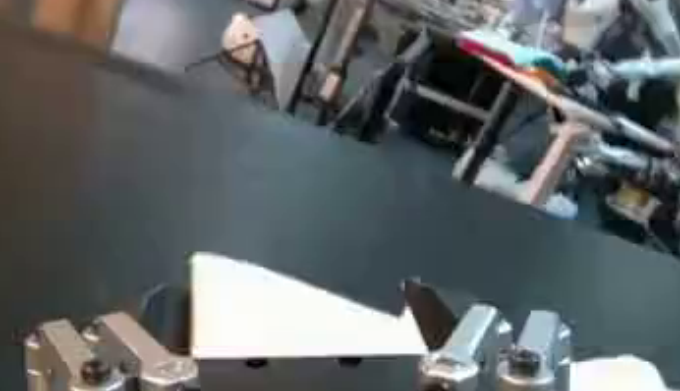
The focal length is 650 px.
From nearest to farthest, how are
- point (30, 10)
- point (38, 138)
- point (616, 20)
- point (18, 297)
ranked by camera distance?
1. point (18, 297)
2. point (38, 138)
3. point (30, 10)
4. point (616, 20)

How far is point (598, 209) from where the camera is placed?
3.465m

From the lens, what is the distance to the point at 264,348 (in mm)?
286

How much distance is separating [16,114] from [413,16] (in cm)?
230.8

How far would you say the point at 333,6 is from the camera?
3.379m

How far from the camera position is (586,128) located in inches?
72.72

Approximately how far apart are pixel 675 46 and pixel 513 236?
2.683 meters

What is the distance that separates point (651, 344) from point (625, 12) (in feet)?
9.189

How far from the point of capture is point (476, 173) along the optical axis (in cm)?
269.2

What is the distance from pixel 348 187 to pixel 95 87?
21.8cm

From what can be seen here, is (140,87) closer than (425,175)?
Yes

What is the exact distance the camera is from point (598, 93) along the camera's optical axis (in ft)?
9.870

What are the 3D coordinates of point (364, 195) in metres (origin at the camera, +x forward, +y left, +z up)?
(0.527, -0.018, 0.001)

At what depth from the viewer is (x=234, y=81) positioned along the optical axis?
354.7 cm

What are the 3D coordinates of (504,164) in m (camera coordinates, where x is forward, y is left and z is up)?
(3.234, -0.779, 0.159)

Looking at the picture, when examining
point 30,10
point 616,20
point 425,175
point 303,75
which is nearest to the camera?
point 425,175

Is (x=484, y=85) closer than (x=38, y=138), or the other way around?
(x=38, y=138)

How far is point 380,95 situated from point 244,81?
1421 millimetres

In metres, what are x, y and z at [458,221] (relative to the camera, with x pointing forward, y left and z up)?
(0.568, -0.099, -0.020)

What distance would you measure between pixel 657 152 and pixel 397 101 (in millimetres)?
2559

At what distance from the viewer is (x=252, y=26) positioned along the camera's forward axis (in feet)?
11.025

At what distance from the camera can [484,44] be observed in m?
2.077

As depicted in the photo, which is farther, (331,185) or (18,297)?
(331,185)
